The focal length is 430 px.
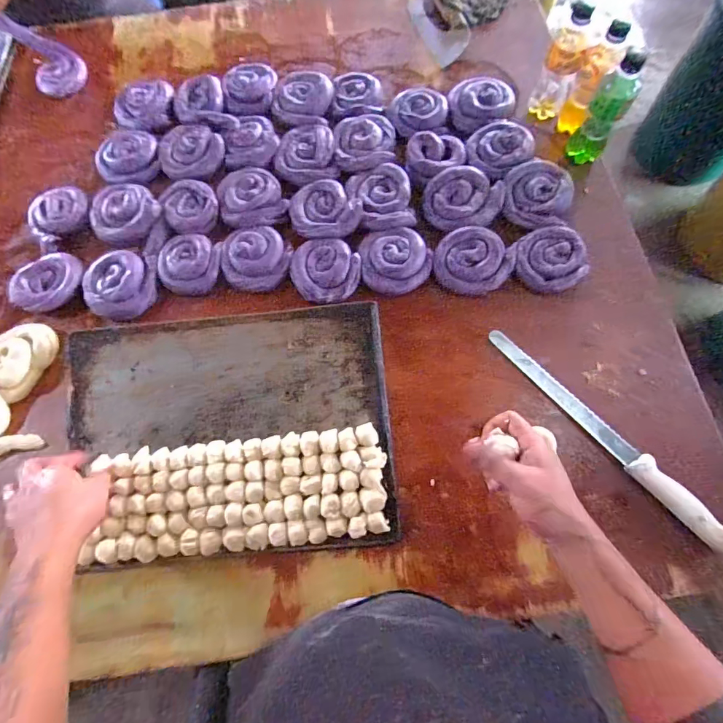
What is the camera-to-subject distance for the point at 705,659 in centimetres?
33.8

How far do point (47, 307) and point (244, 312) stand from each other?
0.300m

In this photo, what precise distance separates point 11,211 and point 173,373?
0.453m

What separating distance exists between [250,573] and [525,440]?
1.268ft

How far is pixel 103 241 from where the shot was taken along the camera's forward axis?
2.354 ft

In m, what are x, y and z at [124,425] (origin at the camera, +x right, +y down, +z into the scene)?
(-0.348, 0.094, 0.625)

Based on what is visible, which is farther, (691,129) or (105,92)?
(691,129)

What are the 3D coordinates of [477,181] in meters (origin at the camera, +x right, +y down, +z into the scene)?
(0.189, -0.294, 0.693)

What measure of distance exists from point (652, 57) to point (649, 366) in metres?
2.273

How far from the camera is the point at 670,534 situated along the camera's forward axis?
1.776 ft

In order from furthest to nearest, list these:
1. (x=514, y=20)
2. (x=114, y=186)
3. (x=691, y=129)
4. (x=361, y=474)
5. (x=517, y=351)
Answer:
(x=691, y=129), (x=514, y=20), (x=114, y=186), (x=517, y=351), (x=361, y=474)

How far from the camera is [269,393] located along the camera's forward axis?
0.676 m

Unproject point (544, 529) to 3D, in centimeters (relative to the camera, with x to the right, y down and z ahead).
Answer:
(17.5, 16.1, 40.8)

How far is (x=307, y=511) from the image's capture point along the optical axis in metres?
0.543

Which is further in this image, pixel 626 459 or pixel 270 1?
pixel 270 1

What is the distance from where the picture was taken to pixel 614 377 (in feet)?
2.024

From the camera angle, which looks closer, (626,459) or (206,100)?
(626,459)

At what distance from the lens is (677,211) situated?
1.825 metres

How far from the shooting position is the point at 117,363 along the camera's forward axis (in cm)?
63.4

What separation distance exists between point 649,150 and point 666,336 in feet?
5.659

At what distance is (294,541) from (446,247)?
47.7 cm

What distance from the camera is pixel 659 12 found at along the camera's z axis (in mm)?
2038

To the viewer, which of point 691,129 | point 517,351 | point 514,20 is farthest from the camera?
point 691,129
